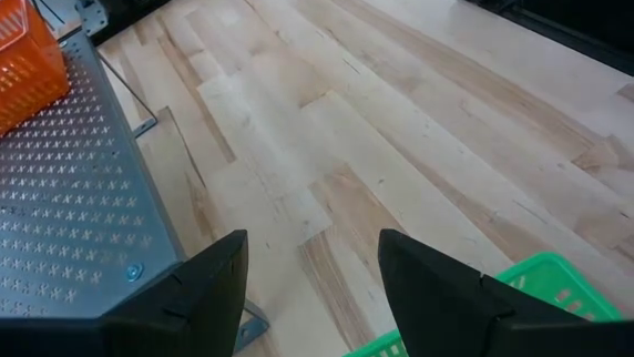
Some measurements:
[request] Please report the distance between the fingertips and the green basket at (543, 276). Answer in a sentence.
[reply] Distance is 17.1 centimetres.
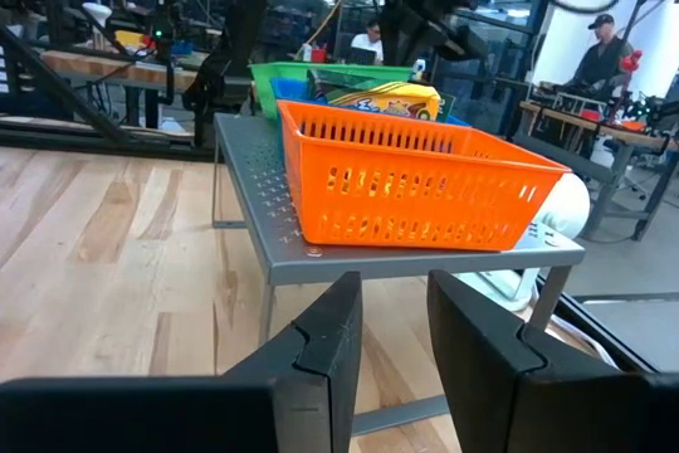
[request] Please report the distance between the fingertips and the grey stand at (296, 262). Answer in a sentence.
[reply] Distance is 9.7 centimetres.
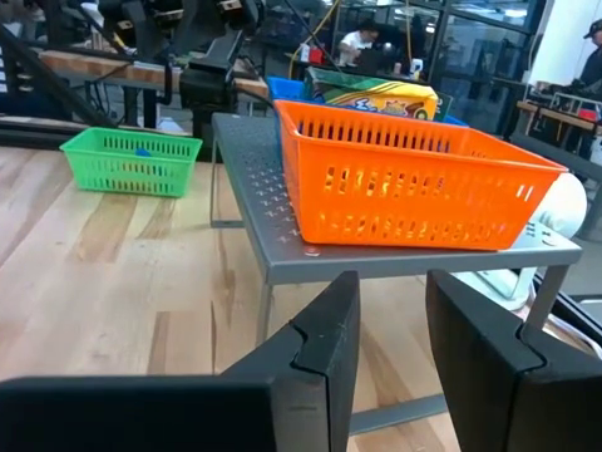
[request] Please report the distance between the fingertips and the orange-red basket at (403, 182). Answer in a sentence.
[reply] Distance is 10.6 centimetres.
